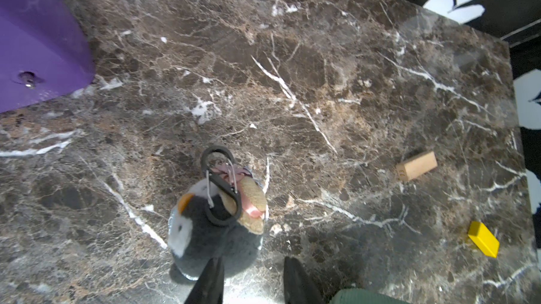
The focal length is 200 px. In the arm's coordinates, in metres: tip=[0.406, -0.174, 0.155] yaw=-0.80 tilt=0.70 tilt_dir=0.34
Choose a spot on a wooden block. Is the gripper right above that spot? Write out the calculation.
Wooden block: at (422, 163)
Going straight down, the gripper lands at: (212, 221)
Gap right in the image ~ 0.326 m
Gap up in the image ~ 0.069 m
Image right, in the arm's axes = (cos(yaw), sin(yaw)) = (cos(-0.80), sin(-0.80)) = (0.697, -0.717)
Image up, in the arm's axes = (-sin(yaw), cos(yaw)) = (0.717, 0.697)
Move = gap right * image right + gap up * image up = 0.326 * (0.697, -0.717) + 0.069 * (0.717, 0.697) = (0.277, -0.186) m
Goal = tip + move = (0.406, -0.174) + (0.277, -0.186) = (0.683, -0.360) m
Length of the move = sqrt(0.277**2 + (-0.186)**2) = 0.334 m
Lined up (within 0.02 m)? 0.334 >= 0.02, so no
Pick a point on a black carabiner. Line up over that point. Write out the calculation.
Black carabiner: at (211, 149)
Going straight down, the gripper lands at: (212, 221)
Gap right in the image ~ -0.004 m
Gap up in the image ~ 0.073 m
Image right, in the arm's axes = (cos(yaw), sin(yaw)) = (cos(-0.80), sin(-0.80)) = (0.697, -0.717)
Image up, in the arm's axes = (-sin(yaw), cos(yaw)) = (0.717, 0.697)
Move = gap right * image right + gap up * image up = -0.004 * (0.697, -0.717) + 0.073 * (0.717, 0.697) = (0.050, 0.054) m
Goal = tip + move = (0.406, -0.174) + (0.050, 0.054) = (0.456, -0.120) m
Length of the move = sqrt(0.050**2 + 0.054**2) = 0.074 m
Lined up before the move (within 0.02 m)? 0.074 >= 0.02, so no
